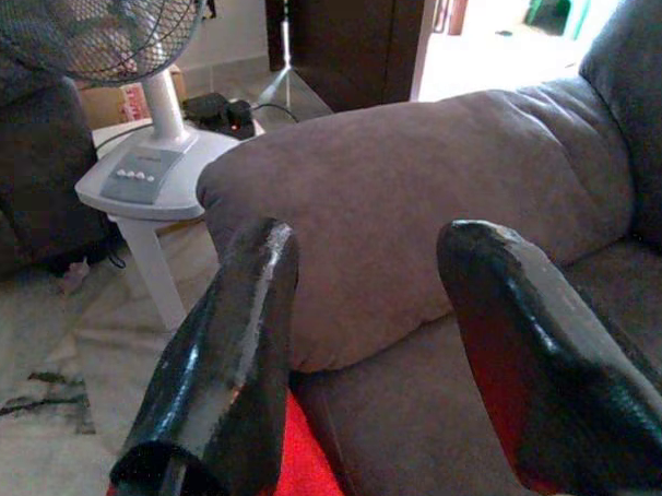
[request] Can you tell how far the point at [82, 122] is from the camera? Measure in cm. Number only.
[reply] 88.4
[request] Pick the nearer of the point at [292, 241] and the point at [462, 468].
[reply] point at [292, 241]
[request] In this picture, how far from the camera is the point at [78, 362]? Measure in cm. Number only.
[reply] 91.5
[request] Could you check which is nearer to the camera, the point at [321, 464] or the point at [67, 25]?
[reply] point at [321, 464]
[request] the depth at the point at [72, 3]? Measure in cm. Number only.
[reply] 50.9
